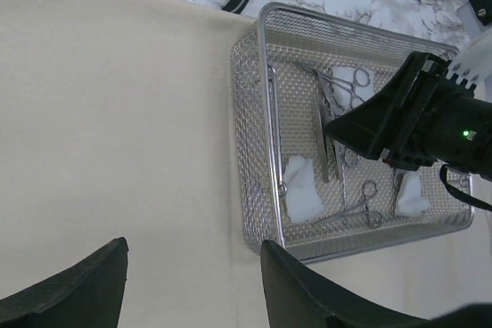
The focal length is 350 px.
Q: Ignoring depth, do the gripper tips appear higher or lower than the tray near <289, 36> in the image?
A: Lower.
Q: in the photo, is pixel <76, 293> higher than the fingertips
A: No.
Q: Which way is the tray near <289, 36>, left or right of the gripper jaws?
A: Right.
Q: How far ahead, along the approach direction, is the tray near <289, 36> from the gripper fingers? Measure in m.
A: 0.31 m.
